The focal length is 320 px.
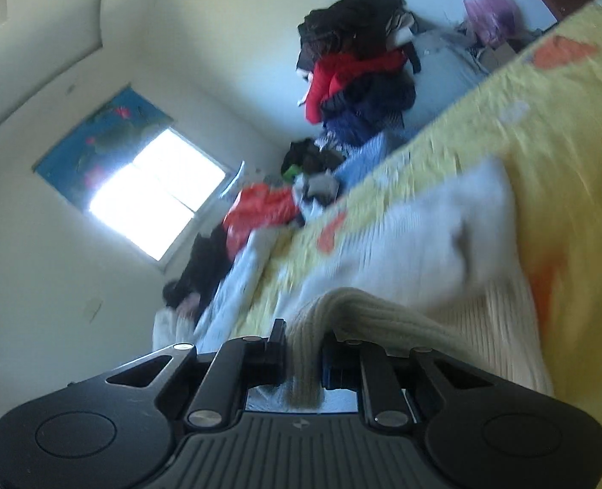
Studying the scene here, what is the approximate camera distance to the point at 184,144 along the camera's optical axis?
2.584 meters

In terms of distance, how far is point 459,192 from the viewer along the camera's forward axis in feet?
1.066

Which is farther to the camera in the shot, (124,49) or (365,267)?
(124,49)

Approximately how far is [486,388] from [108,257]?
96.09 inches

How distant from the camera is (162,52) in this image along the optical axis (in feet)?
8.224

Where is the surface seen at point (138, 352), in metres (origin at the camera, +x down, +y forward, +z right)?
(0.752, 1.920, -1.140)

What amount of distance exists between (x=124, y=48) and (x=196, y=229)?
6.887 ft

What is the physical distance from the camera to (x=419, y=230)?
35.5cm

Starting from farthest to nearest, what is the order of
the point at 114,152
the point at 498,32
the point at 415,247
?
the point at 114,152
the point at 498,32
the point at 415,247

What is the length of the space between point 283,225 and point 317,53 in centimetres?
114.7

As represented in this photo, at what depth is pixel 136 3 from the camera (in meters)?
1.932

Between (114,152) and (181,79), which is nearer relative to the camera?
(114,152)

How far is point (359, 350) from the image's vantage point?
0.287 feet

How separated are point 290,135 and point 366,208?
95.93 inches

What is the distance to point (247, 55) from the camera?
89.89 inches

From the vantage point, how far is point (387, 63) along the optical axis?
143.4 cm

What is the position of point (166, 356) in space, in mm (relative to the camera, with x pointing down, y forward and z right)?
(31, 80, -38)

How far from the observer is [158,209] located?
2.327m

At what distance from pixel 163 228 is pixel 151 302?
59.0cm

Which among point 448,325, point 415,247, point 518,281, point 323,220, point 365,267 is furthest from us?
point 323,220

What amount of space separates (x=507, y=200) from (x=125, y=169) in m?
2.661

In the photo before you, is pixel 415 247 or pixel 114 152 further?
pixel 114 152

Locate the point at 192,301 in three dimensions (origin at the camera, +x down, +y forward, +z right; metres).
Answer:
(0.224, 1.193, -0.433)
